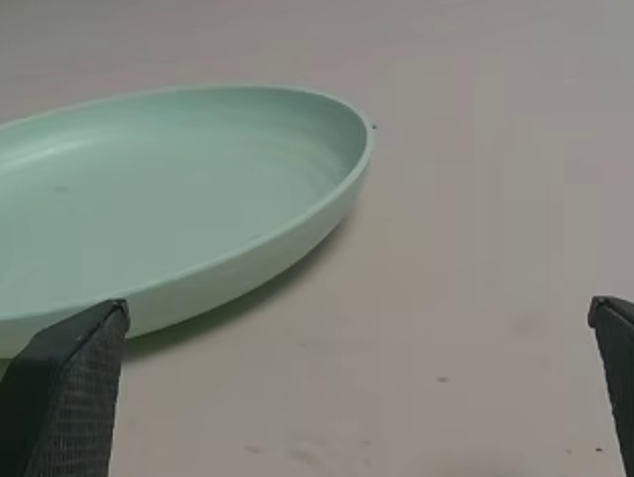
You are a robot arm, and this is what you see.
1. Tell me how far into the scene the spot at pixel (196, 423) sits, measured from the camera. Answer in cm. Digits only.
18.8
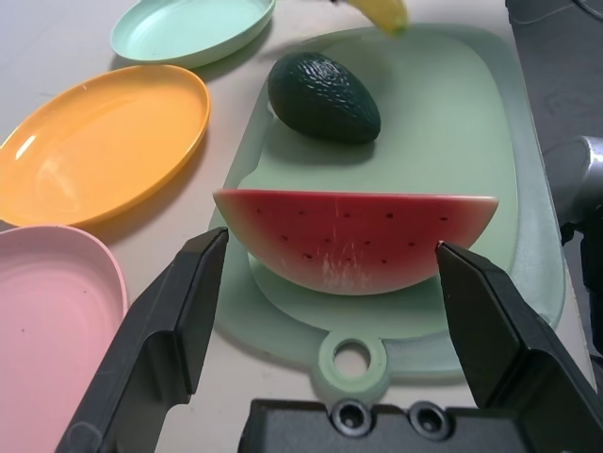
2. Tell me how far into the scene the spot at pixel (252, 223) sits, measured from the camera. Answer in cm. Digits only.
18.5
